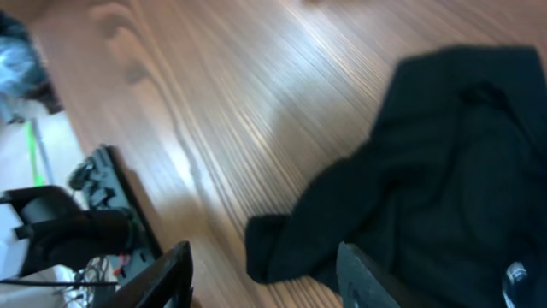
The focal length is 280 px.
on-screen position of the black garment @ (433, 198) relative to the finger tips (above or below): above
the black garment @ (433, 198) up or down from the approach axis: down
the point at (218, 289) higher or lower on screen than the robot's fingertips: lower
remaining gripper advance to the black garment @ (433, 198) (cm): 18.6
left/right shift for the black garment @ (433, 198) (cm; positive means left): -17.9
